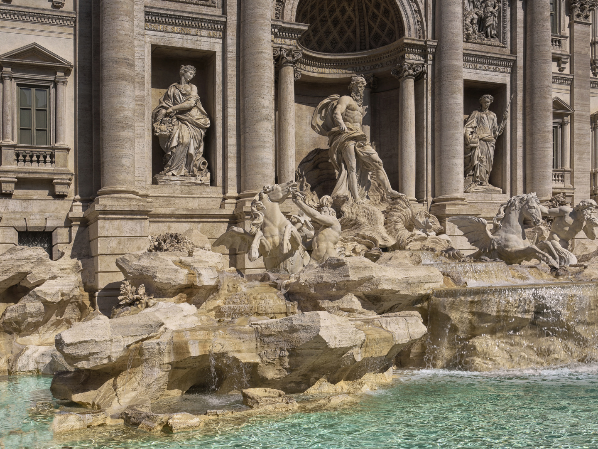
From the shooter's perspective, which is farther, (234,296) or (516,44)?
(516,44)

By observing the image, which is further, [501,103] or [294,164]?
[501,103]

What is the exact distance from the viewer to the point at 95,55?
15.6m

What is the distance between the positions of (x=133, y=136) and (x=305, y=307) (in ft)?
21.5

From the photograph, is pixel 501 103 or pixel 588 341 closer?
pixel 588 341

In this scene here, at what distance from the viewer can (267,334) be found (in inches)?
359

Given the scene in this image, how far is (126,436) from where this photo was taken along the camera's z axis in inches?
295

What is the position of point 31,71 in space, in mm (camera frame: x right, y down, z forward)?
(-6467, -3687, 15299)

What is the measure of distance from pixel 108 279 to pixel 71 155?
11.3ft

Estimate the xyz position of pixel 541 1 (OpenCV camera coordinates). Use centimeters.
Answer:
(775, -713, 2049)

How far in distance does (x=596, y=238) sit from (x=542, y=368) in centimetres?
1223

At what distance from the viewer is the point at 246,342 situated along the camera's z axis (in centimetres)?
912

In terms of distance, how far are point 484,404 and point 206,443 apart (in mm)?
3971

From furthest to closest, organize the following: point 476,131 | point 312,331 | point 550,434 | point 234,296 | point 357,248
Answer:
1. point 476,131
2. point 357,248
3. point 234,296
4. point 312,331
5. point 550,434

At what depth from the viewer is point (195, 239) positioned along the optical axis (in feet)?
50.0

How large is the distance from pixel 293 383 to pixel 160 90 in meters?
10.0

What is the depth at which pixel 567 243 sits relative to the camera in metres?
16.0

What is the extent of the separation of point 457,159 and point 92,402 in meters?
13.5

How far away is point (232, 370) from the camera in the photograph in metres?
9.20

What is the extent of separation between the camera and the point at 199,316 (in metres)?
10.5

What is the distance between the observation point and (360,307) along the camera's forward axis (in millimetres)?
11282

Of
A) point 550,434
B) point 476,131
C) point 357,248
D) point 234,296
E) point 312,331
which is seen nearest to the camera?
point 550,434

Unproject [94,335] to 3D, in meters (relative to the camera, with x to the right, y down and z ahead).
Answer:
(-2.70, 1.47, 8.40)
